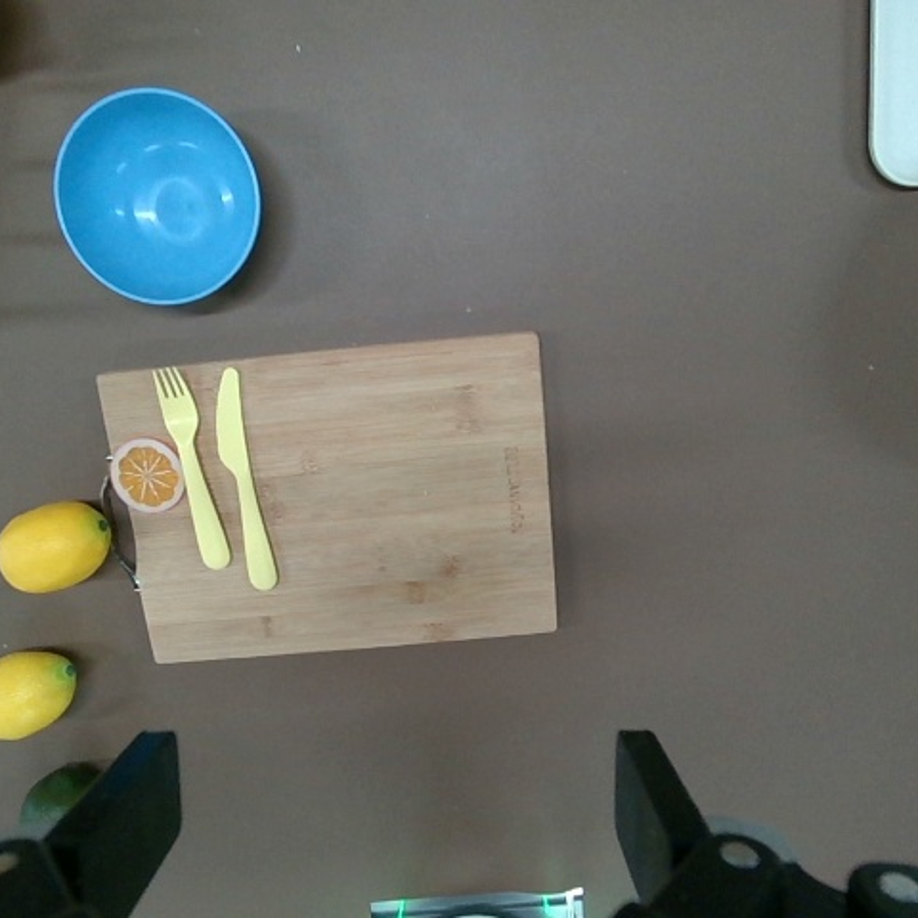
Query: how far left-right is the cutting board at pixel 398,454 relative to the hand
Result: 2.6 cm to the left.
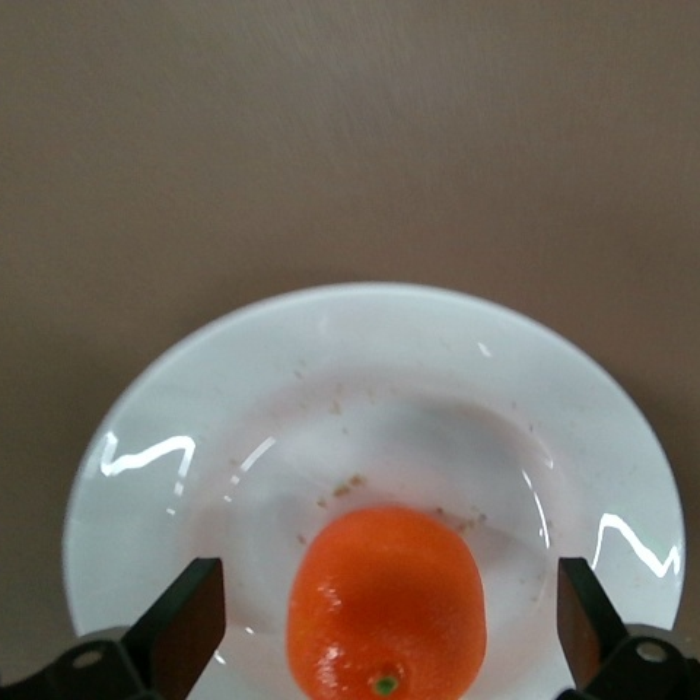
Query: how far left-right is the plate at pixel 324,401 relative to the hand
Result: 2.9 cm to the left.
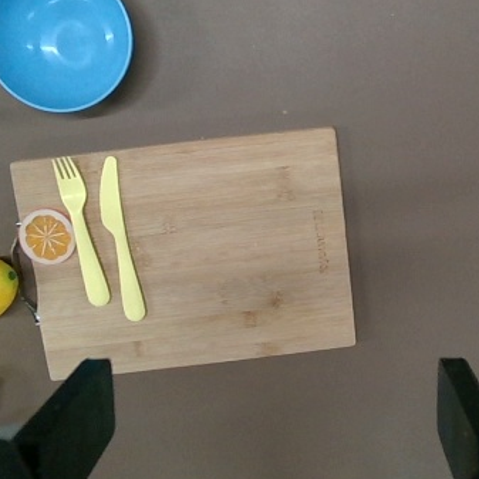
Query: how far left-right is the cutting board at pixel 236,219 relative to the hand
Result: 6.8 cm to the left.
